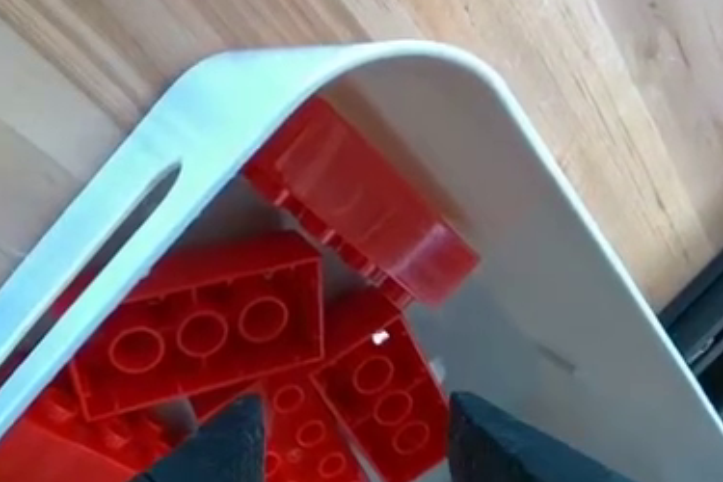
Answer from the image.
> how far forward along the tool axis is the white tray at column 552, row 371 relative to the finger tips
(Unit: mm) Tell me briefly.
Around 118 millimeters to go.
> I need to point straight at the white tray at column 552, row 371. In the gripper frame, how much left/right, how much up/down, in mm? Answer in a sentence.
You'd move 84 millimeters right and 48 millimeters down.
